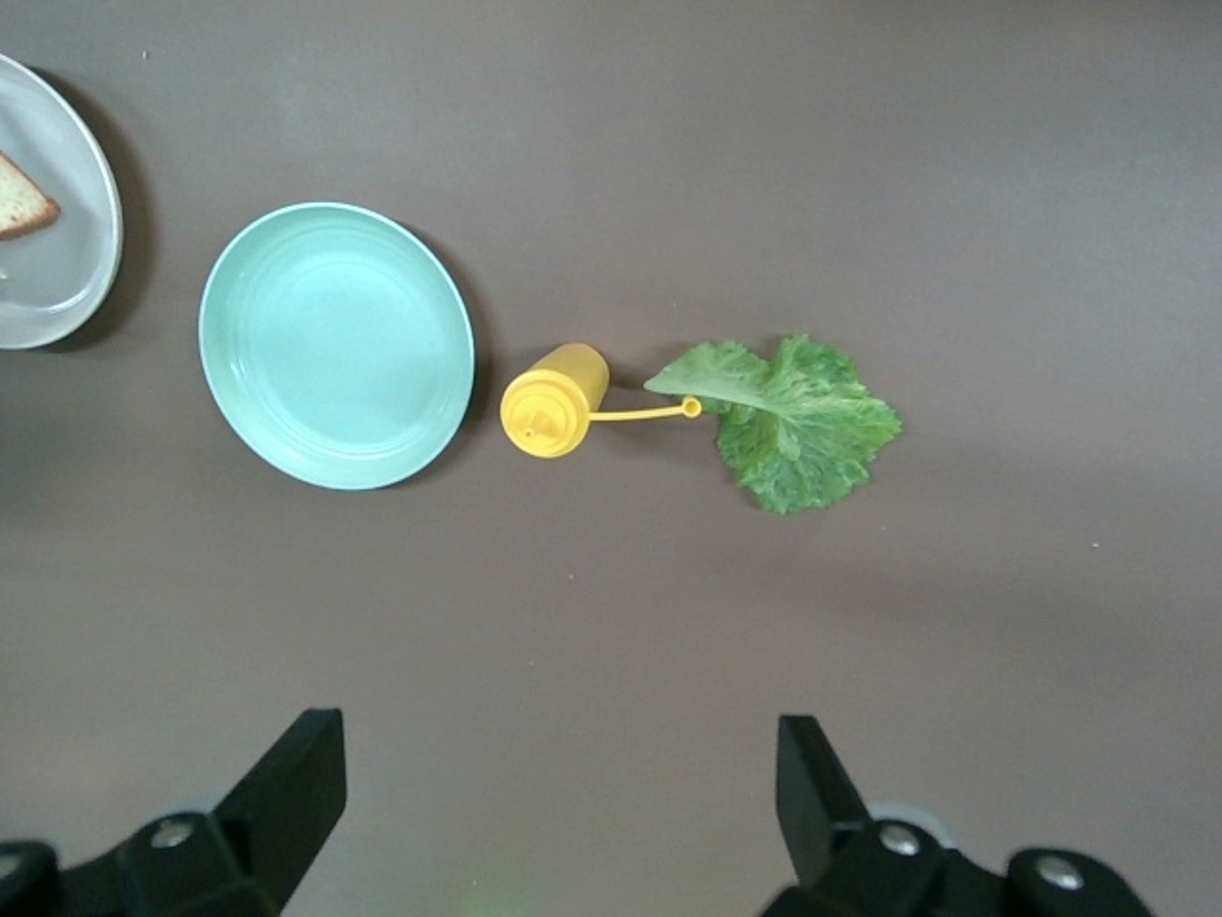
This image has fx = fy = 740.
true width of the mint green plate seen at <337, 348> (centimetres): 19.7
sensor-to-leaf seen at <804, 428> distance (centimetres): 50.2
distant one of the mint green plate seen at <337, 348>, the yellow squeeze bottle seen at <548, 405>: mint green plate
